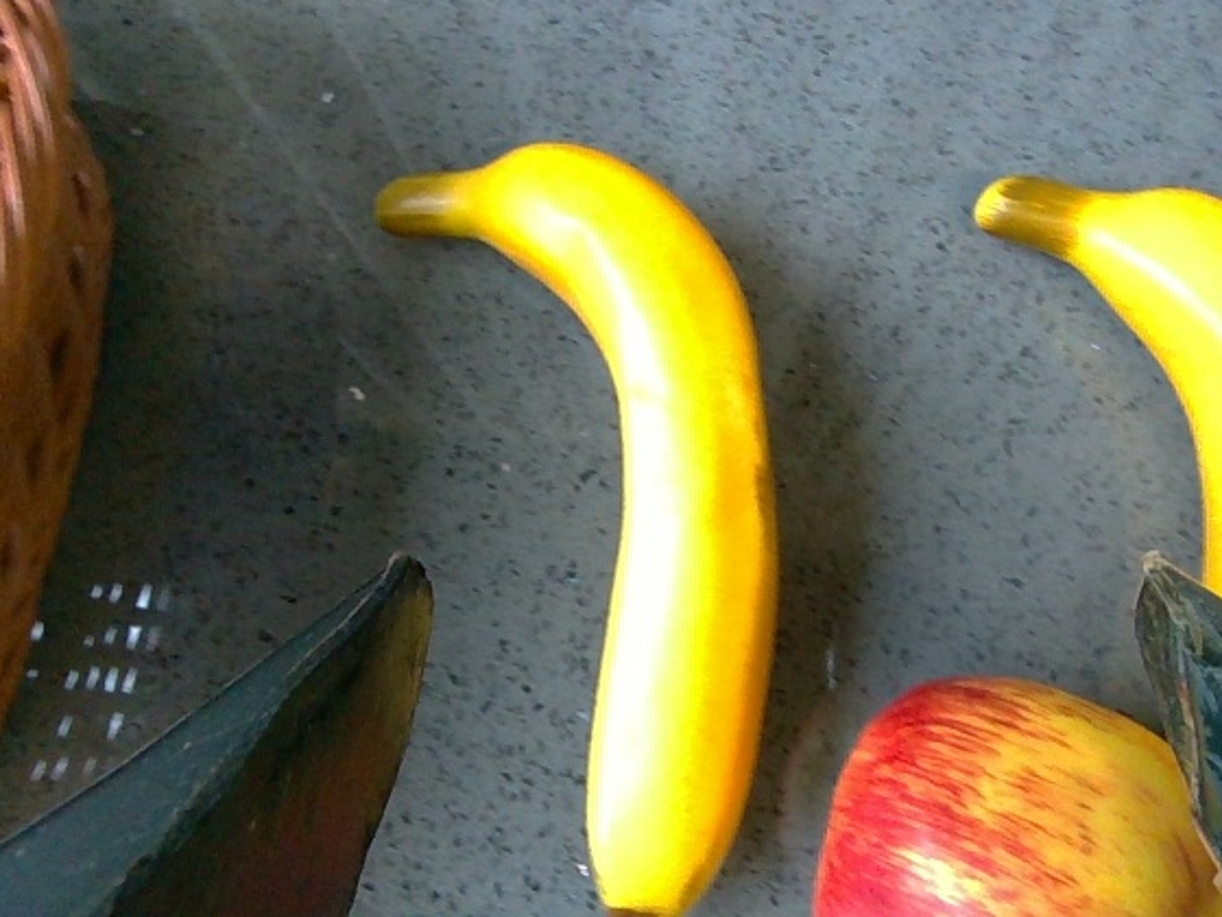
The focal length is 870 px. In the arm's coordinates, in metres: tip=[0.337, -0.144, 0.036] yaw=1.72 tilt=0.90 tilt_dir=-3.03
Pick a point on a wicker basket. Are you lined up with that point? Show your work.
Wicker basket: at (36, 354)
Spot straight below the gripper: (714, 655)
Gap right in the picture ≈ -0.140 m
Gap up in the picture ≈ 0.055 m
Picture right, in the arm's axes = (cos(yaw), sin(yaw)) = (cos(1.72), sin(1.72)) = (-0.149, 0.989)
Picture up, in the arm's axes = (-sin(yaw), cos(yaw)) = (-0.989, -0.149)
Move = gap right × picture right + gap up × picture up = -0.140 × (-0.149, 0.989) + 0.055 × (-0.989, -0.149) = (-0.034, -0.147) m
Goal = tip + move = (0.337, -0.144) + (-0.034, -0.147) = (0.303, -0.291) m
Distance to move = √((-0.034)² + (-0.147)²) = 0.151 m
Lined up (within 0.02 m)? 0.151 ≥ 0.02, so no
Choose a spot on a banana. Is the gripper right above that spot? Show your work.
Banana: at (590, 223)
Spot straight below the gripper: (714, 655)
Gap right in the picture ≈ -0.030 m
Gap up in the picture ≈ 0.096 m
Picture right, in the arm's axes = (cos(yaw), sin(yaw)) = (cos(1.72), sin(1.72)) = (-0.149, 0.989)
Picture up, in the arm's axes = (-sin(yaw), cos(yaw)) = (-0.989, -0.149)
Move = gap right × picture right + gap up × picture up = -0.030 × (-0.149, 0.989) + 0.096 × (-0.989, -0.149) = (-0.090, -0.044) m
Goal = tip + move = (0.337, -0.144) + (-0.090, -0.044) = (0.247, -0.188) m
Distance to move = √((-0.090)² + (-0.044)²) = 0.100 m
Lined up (within 0.02 m)? 0.100 ≥ 0.02, so no
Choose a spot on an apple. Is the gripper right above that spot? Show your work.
Apple: at (996, 795)
Spot straight below the gripper: (714, 655)
Gap right in the picture ≈ 0.043 m
Gap up in the picture ≈ -0.024 m
Picture right, in the arm's axes = (cos(yaw), sin(yaw)) = (cos(1.72), sin(1.72)) = (-0.149, 0.989)
Picture up, in the arm's axes = (-sin(yaw), cos(yaw)) = (-0.989, -0.149)
Move = gap right × picture right + gap up × picture up = 0.043 × (-0.149, 0.989) + (-0.024) × (-0.989, -0.149) = (0.017, 0.046) m
Goal = tip + move = (0.337, -0.144) + (0.017, 0.046) = (0.354, -0.098) m
Distance to move = √(0.017² + 0.046²) = 0.049 m
Lined up (within 0.02 m)? 0.049 ≥ 0.02, so no
